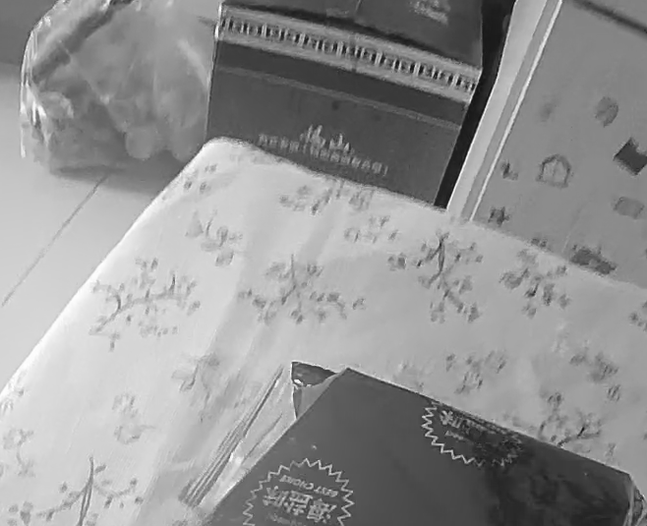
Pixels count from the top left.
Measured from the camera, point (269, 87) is 23 inches away.
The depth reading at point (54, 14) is 28 inches.
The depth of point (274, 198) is 15 inches.
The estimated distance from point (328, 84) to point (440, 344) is 12 inches.
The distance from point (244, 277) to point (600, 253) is 8 inches.
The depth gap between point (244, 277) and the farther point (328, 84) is 9 inches.
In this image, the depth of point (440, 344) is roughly 13 inches.
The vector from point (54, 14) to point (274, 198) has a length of 19 inches.
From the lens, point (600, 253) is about 15 inches away.
